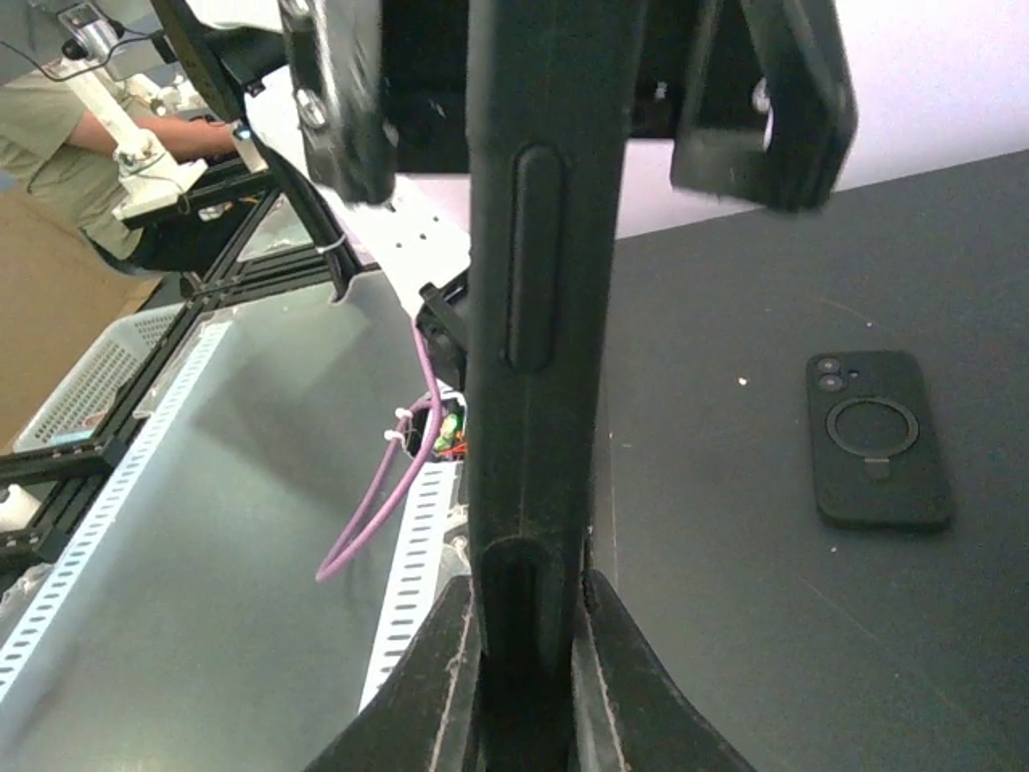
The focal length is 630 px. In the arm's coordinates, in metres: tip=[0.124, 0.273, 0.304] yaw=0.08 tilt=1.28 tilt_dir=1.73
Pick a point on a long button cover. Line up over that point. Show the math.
Long button cover: pixel (539, 322)
Where the gripper would land: (526, 607)
Gap right in the image ~ 0.015 m
Gap up in the image ~ 0.002 m
Image right, in the arm's axes = (cos(yaw), sin(yaw)) = (cos(0.08), sin(0.08)) = (0.997, 0.080)
Image up, in the arm's axes = (-sin(yaw), cos(yaw)) = (-0.080, 0.997)
Move = gap right * image right + gap up * image up = 0.015 * (0.997, 0.080) + 0.002 * (-0.080, 0.997) = (0.015, 0.003) m
Goal = tip + move = (0.124, 0.273) + (0.015, 0.003) = (0.139, 0.276) m
Distance to move = sqrt(0.015**2 + 0.003**2) = 0.015 m
Already lined up (within 0.02 m)? 0.015 < 0.02, so yes
